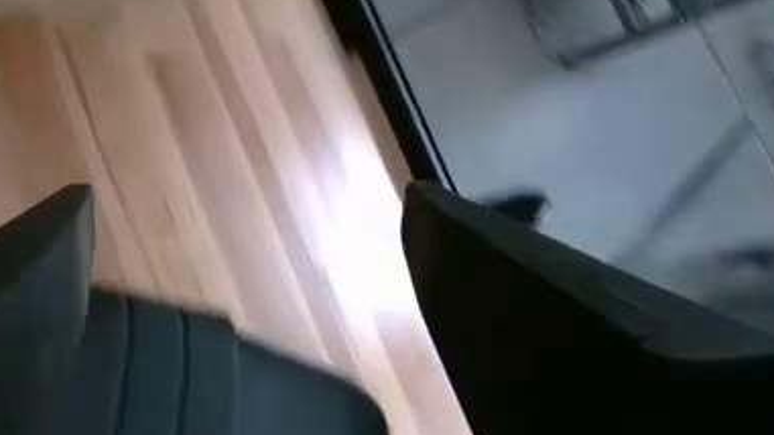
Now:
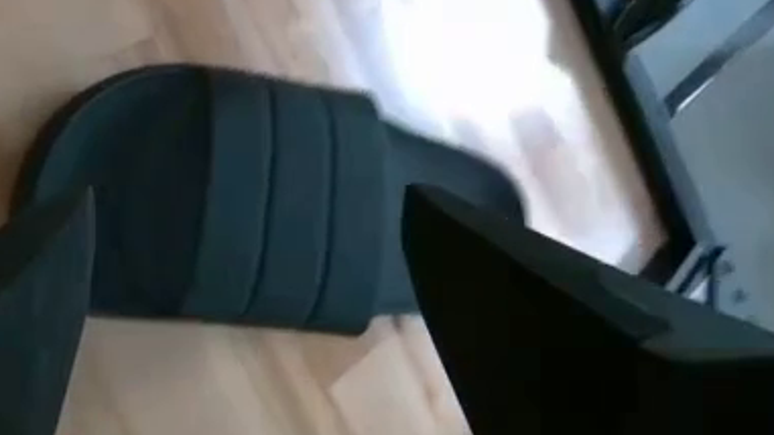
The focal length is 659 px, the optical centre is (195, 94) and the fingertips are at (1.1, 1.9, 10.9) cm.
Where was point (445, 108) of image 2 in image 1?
[320, 327]
